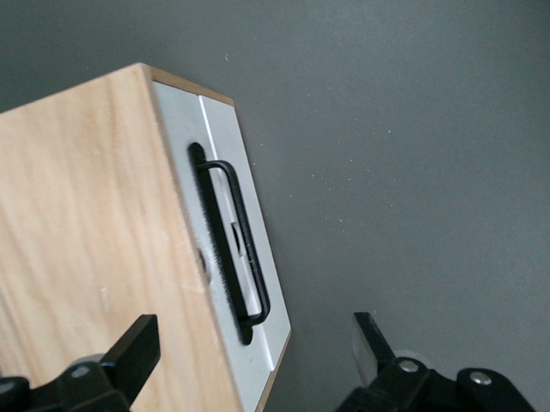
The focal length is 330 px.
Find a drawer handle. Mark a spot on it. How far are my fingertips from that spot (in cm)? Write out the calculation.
Where the fingertips would meet: pixel (256, 335), depth ~ 16.4 cm
Drawer handle: pixel (247, 321), depth ~ 32.3 cm
Ahead = object depth - fingertip depth = 32.3 - 16.4 = 15.9 cm
Right of the fingertips ~ -1.9 cm
Down from the fingertips ~ 4.6 cm
Total distance = sqrt(ahead**2 + right**2 + down**2) = sqrt(15.9**2 + (-1.9)**2 + 4.6**2) = 16.7 cm
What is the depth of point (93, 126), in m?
0.274
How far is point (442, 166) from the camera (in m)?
0.411
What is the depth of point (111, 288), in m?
0.297
